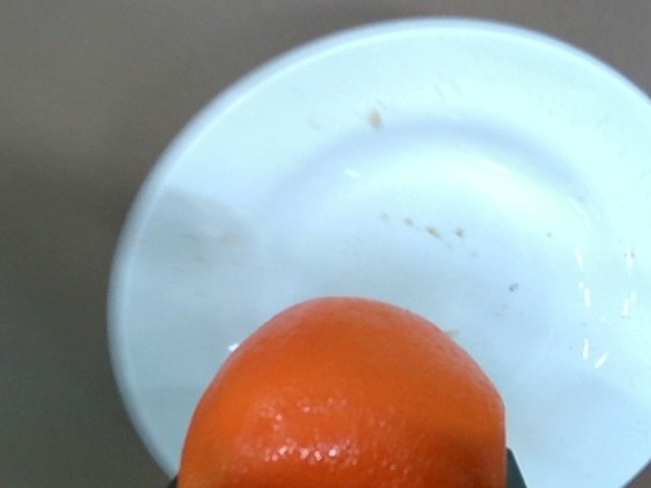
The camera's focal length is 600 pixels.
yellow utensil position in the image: Not in view
